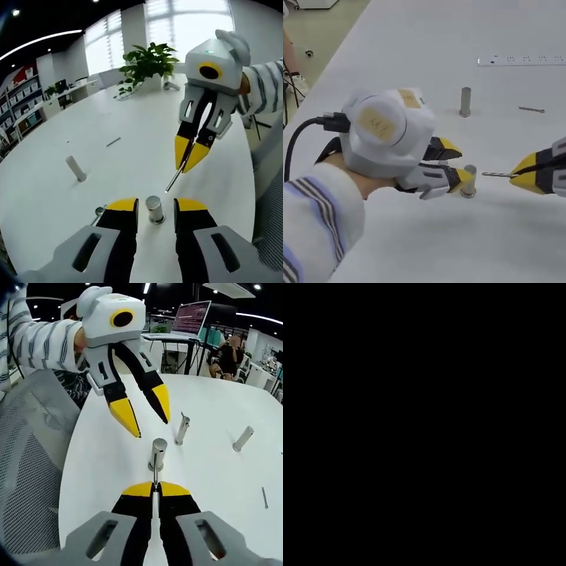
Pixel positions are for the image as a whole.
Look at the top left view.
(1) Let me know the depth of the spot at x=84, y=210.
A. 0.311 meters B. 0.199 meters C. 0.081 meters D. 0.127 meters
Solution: B
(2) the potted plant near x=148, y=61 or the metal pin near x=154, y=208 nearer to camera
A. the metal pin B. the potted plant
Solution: A
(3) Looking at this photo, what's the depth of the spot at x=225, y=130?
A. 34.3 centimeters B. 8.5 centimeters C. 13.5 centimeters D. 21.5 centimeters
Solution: C
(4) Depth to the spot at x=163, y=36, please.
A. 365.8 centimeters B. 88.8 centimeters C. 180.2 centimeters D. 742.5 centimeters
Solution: C
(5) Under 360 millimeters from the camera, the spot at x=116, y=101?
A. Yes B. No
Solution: B
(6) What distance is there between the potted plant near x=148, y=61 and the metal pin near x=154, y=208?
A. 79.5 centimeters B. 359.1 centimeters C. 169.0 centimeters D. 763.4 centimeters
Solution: A
